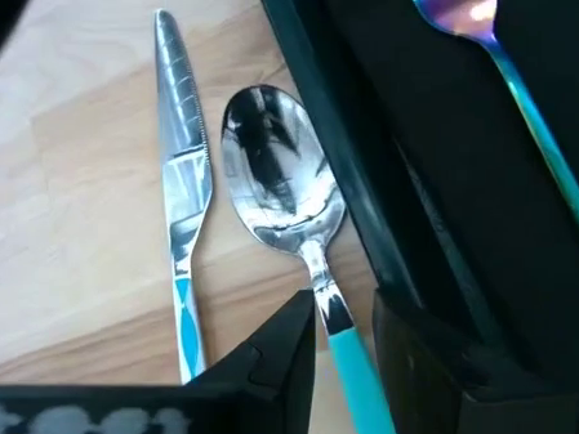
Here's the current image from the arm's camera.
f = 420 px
How far is the fingertip position from the blue handle at pixel (360, 380)? Reply in plain English.
Answer: The blue handle at pixel (360, 380) is 34mm away.
How far is the fingertip position from the knife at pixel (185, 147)? Reply in plain English.
Answer: The knife is 92mm away.
How far is the fingertip position from the spoon at pixel (288, 201)? Reply in plain English.
Answer: The spoon at pixel (288, 201) is 49mm away.
